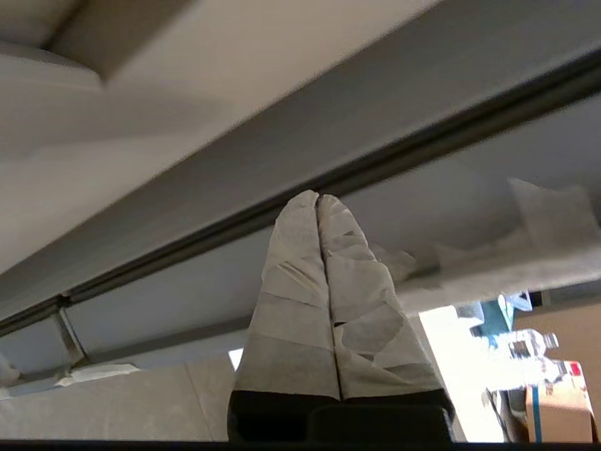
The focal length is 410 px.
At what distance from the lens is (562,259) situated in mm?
170

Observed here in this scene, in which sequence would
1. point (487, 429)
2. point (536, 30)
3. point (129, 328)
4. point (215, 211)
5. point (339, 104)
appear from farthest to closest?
point (487, 429) > point (129, 328) > point (215, 211) > point (339, 104) > point (536, 30)

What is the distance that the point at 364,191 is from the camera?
8.55 inches

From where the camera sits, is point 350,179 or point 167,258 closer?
point 350,179

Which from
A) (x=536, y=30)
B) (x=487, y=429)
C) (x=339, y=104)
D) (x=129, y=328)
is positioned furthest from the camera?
(x=487, y=429)

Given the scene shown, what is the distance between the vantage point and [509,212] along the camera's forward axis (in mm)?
191

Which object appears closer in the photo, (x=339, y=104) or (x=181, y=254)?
(x=339, y=104)

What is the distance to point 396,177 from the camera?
209mm

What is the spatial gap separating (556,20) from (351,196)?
11.1cm

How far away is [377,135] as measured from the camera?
0.665 feet

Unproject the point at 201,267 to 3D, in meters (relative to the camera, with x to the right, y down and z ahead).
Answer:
(-0.071, 0.029, 0.291)

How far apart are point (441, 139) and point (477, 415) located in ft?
2.740

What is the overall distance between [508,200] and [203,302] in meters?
0.211

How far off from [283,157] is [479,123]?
9.8cm

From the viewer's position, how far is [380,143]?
204mm

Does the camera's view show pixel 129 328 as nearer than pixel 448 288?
No

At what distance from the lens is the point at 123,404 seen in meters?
1.154

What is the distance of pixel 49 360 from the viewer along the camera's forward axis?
16.01 inches

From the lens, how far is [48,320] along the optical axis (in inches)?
15.14

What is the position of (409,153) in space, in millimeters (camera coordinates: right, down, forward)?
(53, -35, 205)

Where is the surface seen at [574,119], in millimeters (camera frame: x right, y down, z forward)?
(110, -43, 172)

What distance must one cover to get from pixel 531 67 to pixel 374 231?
0.324 ft

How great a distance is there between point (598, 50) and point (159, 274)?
287 millimetres
